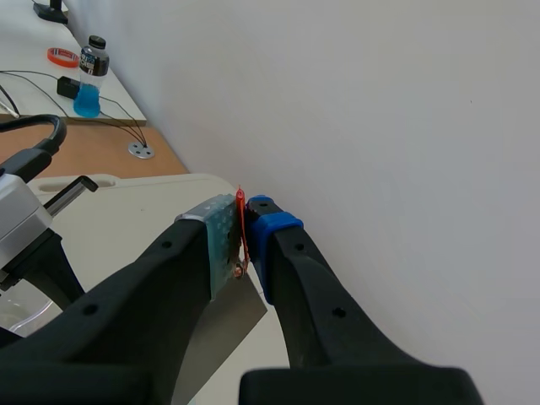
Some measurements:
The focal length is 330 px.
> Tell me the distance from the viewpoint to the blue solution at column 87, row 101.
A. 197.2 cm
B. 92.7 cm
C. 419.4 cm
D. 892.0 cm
B
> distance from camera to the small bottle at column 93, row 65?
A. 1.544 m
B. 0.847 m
B
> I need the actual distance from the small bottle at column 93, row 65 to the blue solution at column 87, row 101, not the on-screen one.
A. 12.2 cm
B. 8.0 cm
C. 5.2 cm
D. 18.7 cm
A
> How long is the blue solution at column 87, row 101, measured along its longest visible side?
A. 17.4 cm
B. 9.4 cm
B
